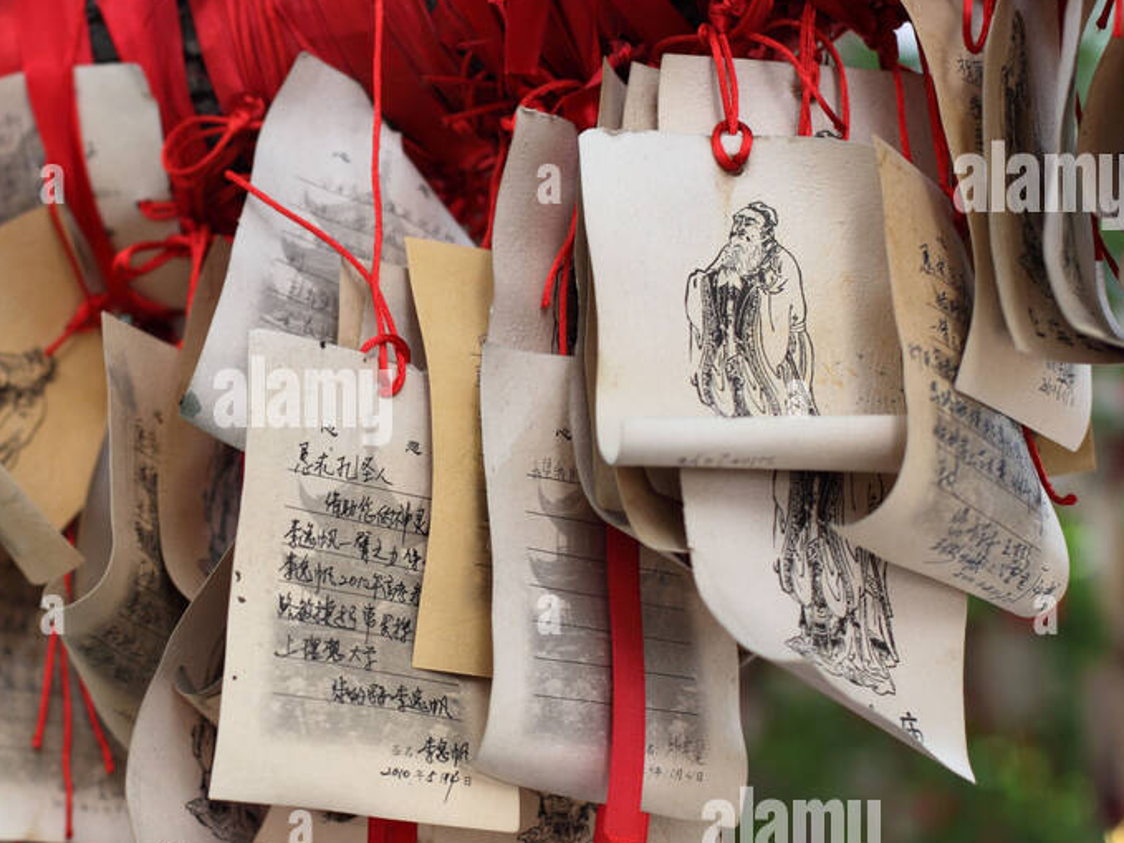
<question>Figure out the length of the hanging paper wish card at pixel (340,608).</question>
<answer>approx. 0.122 meters</answer>
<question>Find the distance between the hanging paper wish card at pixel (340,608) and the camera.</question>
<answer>approx. 0.652 meters</answer>
